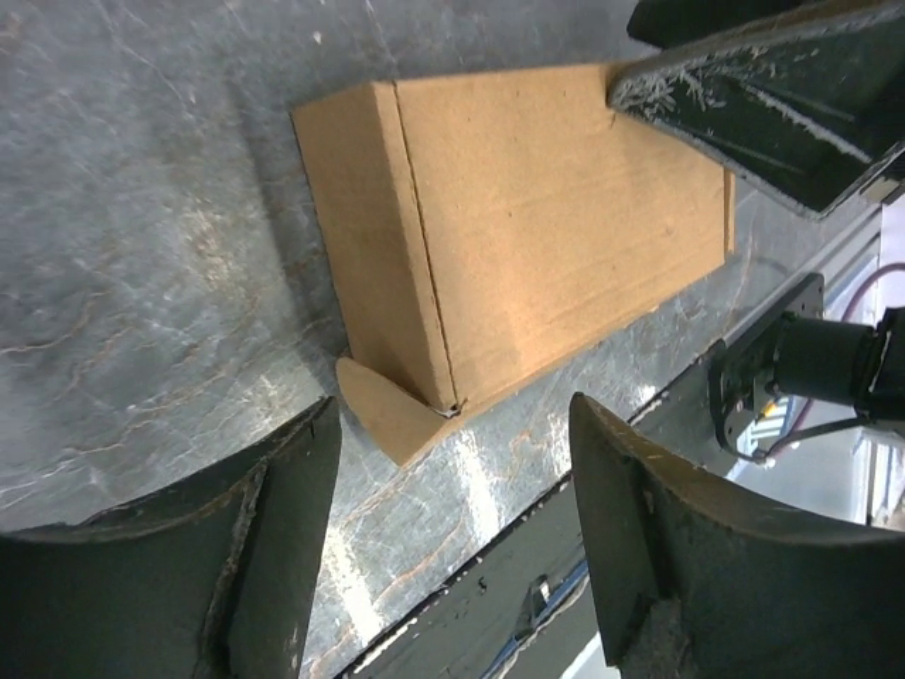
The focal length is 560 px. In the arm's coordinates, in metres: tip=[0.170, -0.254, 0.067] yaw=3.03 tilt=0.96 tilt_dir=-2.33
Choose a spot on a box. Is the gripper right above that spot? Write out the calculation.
Box: at (506, 219)
Where the gripper would land: (391, 393)
Offset right in the picture ≈ 0.028 m
Offset up in the picture ≈ 0.052 m
Picture right, in the arm's axes = (cos(yaw), sin(yaw)) = (cos(3.03), sin(3.03)) = (-0.994, 0.111)
Picture up, in the arm's axes = (-sin(yaw), cos(yaw)) = (-0.111, -0.994)
Move = offset right * picture right + offset up * picture up = 0.028 * (-0.994, 0.111) + 0.052 * (-0.111, -0.994) = (-0.034, -0.049) m
Target = tip + move = (0.170, -0.254) + (-0.034, -0.049) = (0.136, -0.303) m
Length of the move = sqrt((-0.034)^2 + (-0.049)^2) = 0.060 m
Lined up (within 0.02 m)? 0.060 >= 0.02, so no
